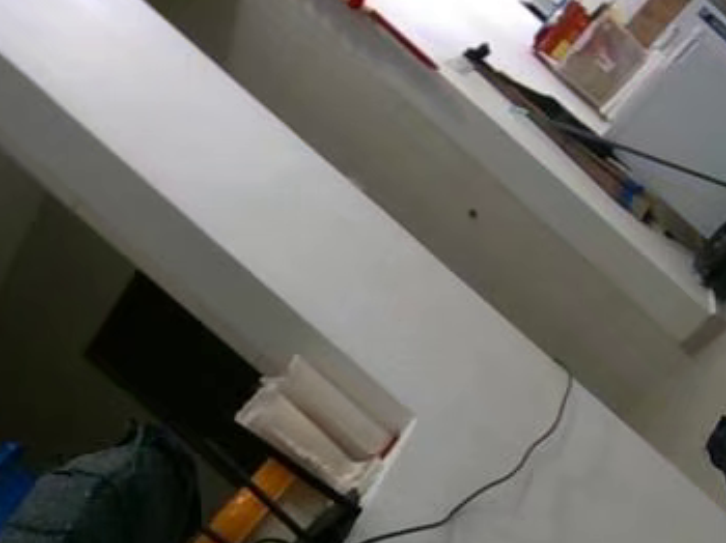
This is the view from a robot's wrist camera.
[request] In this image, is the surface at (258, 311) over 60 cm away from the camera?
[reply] Yep.
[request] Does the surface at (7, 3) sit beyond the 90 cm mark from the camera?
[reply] Yep.
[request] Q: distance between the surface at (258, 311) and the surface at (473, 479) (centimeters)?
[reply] 35.7
